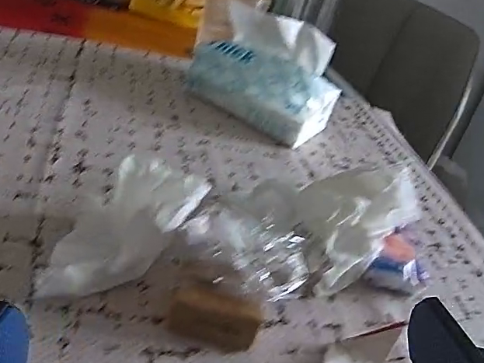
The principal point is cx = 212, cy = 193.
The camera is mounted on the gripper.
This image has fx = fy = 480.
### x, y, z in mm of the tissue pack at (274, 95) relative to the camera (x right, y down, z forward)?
(59, -76, 467)

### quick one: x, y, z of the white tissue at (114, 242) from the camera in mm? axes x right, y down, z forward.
(-52, 37, 244)

